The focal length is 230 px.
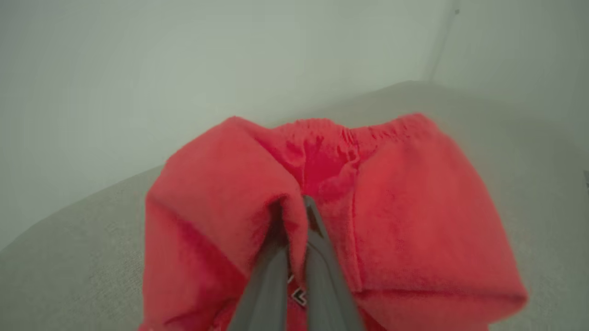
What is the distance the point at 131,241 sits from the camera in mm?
197

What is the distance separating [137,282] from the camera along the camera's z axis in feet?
0.556

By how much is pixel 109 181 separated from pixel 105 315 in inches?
9.63

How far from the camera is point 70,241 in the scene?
202 millimetres

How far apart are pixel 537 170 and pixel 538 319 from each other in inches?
8.46

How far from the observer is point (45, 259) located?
7.47 inches

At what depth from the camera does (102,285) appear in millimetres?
169

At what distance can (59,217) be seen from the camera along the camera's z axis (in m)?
0.229

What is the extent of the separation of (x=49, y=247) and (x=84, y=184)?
0.487ft

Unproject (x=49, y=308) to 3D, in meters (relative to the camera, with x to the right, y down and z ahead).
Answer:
(-0.184, 0.096, 0.159)

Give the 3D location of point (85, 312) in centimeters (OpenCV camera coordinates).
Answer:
(-14.9, 9.4, 15.5)

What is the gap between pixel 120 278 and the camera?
0.563ft

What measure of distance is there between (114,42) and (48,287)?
26.6 cm

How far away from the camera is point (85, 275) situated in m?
0.176

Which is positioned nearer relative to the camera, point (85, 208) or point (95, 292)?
point (95, 292)

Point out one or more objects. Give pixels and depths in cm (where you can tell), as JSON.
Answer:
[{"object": "clothing", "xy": [405, 207]}, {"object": "seat", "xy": [69, 257], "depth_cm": 18.9}]
